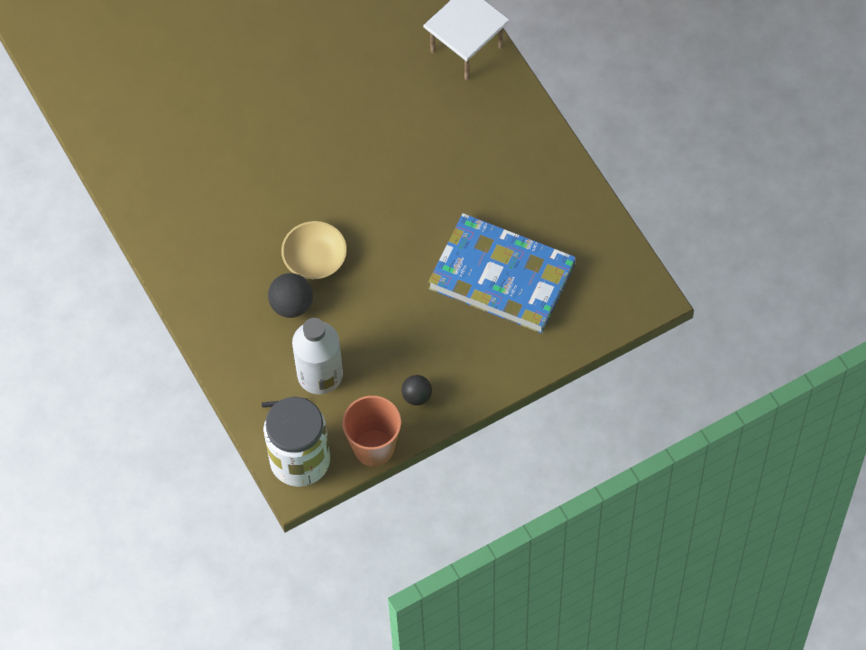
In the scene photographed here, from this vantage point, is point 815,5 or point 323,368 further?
point 815,5

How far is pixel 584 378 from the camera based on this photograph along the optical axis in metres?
4.705

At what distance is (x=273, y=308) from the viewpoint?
12.581 ft

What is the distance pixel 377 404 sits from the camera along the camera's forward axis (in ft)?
12.233

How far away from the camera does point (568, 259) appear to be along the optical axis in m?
3.874

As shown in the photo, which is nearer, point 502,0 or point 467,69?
point 467,69

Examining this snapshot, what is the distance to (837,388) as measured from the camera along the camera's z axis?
10.590 feet

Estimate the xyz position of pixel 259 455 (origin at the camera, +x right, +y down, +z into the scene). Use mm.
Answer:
(-241, 181, 3776)

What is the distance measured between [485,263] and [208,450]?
960 mm

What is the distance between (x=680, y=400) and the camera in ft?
15.368

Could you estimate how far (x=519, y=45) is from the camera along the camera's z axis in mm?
4998

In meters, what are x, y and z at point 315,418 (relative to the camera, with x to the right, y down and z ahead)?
(-0.158, 0.126, 3.657)

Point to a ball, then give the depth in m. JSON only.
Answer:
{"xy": [290, 295], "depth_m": 3.815}

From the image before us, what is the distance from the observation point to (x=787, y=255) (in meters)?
4.801

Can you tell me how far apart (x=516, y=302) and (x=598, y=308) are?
11.9 cm

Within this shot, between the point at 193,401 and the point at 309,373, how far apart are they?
0.980m

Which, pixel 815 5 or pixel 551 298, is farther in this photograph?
pixel 815 5

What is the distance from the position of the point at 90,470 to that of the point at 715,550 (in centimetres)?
147.6
